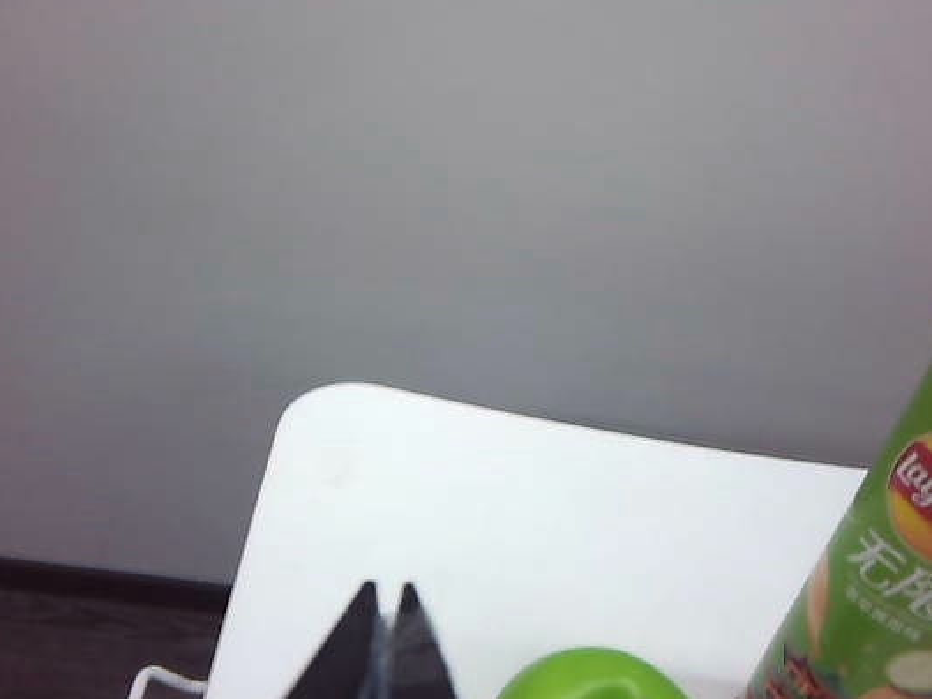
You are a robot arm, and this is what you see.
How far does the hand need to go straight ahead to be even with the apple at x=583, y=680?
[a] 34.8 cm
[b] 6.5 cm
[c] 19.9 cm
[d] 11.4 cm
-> d
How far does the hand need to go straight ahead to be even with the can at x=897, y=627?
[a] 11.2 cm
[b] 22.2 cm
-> a
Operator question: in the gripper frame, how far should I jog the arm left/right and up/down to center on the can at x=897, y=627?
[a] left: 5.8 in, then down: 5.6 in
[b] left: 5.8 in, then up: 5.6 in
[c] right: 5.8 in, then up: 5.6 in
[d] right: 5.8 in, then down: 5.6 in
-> d
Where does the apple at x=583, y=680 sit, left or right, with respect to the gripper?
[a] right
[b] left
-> a
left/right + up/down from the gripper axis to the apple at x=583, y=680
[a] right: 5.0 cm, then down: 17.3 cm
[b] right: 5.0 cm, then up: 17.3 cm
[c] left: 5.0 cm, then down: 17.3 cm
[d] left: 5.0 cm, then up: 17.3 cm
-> a
